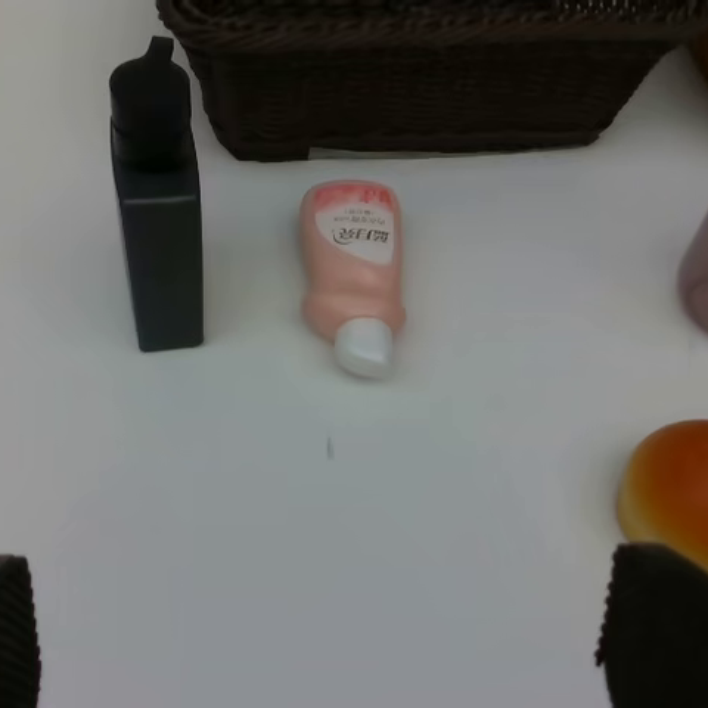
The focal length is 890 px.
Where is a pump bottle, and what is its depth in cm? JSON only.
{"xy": [158, 221], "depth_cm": 37.5}
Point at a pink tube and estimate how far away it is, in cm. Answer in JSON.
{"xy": [353, 273], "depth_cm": 44.5}
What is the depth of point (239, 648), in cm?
36.5
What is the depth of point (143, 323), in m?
0.425
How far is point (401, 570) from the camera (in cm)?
38.9
